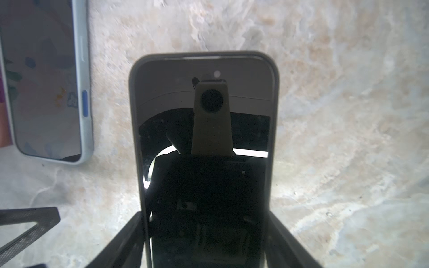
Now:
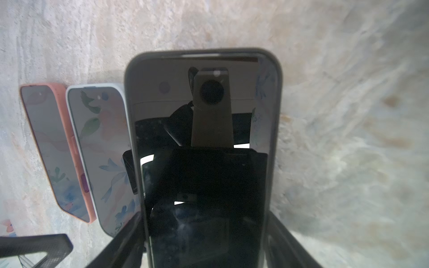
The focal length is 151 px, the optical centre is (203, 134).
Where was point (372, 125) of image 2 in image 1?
[256, 10]
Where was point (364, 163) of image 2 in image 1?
[253, 38]
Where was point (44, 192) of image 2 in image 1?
out of view
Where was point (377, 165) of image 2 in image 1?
[260, 38]
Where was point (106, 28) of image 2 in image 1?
out of view
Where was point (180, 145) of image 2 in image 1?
moved
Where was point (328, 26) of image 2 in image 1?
out of view
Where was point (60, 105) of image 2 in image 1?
out of view
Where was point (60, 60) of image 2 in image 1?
out of view
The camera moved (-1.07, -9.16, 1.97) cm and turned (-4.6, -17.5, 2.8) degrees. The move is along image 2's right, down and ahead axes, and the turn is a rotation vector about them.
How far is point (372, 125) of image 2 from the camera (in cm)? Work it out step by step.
Match in image 1: (256, 10)
Lens distortion: small, but non-square pixels can throw off triangulation
Depth ~ 6.7 cm
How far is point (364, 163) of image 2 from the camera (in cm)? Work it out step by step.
Match in image 1: (253, 38)
Lens distortion: small, but non-square pixels can throw off triangulation
Depth ~ 7.1 cm
